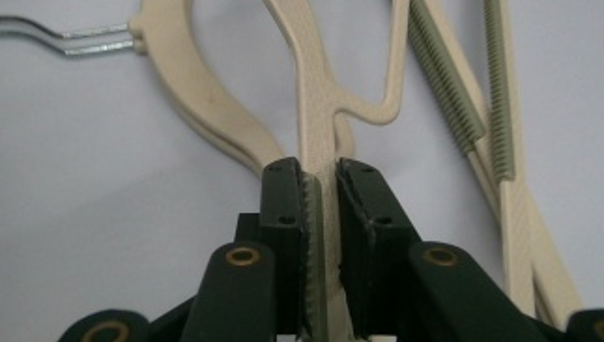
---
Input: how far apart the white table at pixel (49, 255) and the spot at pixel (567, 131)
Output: About 20.8 centimetres.
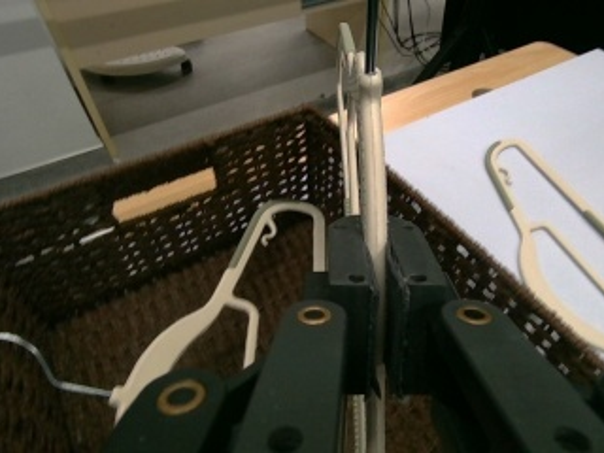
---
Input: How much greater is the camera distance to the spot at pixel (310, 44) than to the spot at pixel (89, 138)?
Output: Looks like 69.1 centimetres.
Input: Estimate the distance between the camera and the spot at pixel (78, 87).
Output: It's 126.4 centimetres away.
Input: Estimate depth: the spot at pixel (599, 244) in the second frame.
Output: 38.2 centimetres.
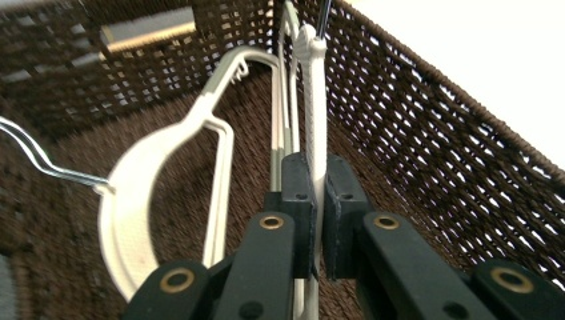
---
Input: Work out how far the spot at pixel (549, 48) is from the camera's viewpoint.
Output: Depth: 43.3 centimetres.
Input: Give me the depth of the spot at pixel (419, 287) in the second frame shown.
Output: I'd say 7.7 centimetres.
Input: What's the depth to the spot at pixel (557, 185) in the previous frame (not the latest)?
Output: Around 43.6 centimetres.
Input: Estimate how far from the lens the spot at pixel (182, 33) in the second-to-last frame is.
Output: I'd estimate 134.2 centimetres.
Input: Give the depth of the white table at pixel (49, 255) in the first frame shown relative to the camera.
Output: Approximately 12.9 centimetres.
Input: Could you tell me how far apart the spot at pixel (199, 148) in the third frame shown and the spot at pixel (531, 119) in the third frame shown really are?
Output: About 38.7 centimetres.
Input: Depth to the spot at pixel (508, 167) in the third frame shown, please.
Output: Roughly 16.7 centimetres from the viewpoint.
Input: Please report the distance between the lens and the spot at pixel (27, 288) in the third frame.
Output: Approximately 14.8 centimetres.
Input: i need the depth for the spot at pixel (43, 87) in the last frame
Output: 23.7 centimetres from the camera.
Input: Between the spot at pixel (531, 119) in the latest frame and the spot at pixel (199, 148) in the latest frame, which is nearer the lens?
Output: Closer: the spot at pixel (199, 148) in the latest frame
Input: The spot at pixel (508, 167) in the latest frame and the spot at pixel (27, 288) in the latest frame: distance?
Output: The distance is about 27.1 centimetres.
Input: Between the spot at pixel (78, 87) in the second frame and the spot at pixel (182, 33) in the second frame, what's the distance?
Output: That's roughly 36.0 centimetres.
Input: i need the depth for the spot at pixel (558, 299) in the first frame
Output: Maybe 13.2 centimetres.
